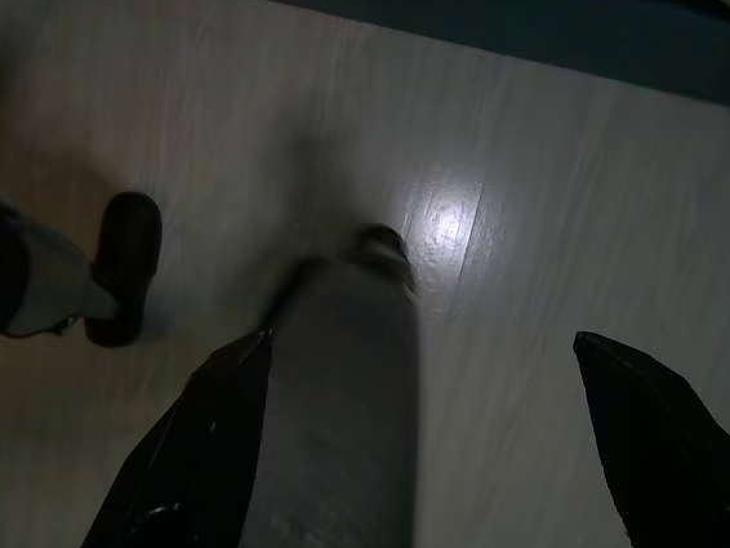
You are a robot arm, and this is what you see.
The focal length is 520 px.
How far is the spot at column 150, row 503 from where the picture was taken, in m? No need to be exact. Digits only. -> 0.07
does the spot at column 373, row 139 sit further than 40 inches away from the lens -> No.
